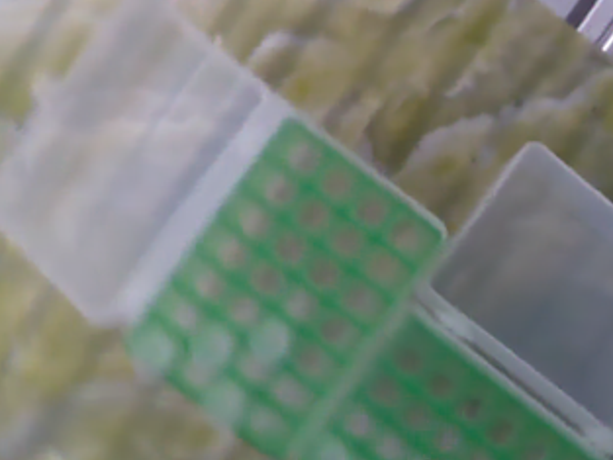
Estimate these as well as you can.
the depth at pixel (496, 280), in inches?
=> Around 19.5 inches.
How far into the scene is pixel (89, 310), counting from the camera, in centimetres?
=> It's about 52.3 centimetres away.
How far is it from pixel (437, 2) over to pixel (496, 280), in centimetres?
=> Approximately 15.9 centimetres.
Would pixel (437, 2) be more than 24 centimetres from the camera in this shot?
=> yep
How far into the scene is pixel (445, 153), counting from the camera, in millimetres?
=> Somewhere near 494 millimetres.
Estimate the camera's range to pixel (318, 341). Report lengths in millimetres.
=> Maybe 376 millimetres.
